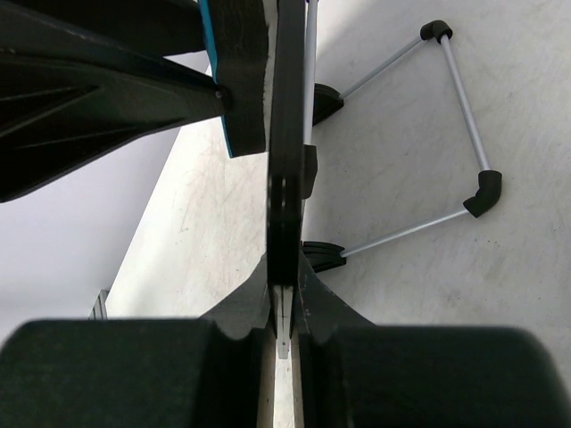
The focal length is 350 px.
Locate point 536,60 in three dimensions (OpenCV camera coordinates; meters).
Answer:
(0.141, -0.089, 0.194)

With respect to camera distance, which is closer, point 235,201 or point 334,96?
point 334,96

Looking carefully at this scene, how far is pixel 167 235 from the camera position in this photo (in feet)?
1.849

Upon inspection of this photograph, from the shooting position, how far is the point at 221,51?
9.1 cm

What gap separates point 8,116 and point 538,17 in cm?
26.3

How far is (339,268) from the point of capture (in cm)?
25.3

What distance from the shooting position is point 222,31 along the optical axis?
3.38 inches

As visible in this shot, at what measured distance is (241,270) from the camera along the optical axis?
35.4cm

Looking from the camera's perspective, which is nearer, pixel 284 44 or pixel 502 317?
pixel 284 44

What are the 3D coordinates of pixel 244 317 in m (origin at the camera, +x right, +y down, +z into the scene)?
(-0.009, 0.022, 0.078)

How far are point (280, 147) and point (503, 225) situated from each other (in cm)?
15.4

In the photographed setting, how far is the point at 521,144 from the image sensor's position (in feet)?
0.606

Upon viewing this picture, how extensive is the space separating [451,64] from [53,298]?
82.4 centimetres

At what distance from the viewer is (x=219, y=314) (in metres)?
0.081

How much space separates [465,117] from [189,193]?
425mm

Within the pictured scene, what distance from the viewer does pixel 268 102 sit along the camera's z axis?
4.32 inches

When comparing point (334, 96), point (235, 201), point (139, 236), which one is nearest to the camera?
point (334, 96)
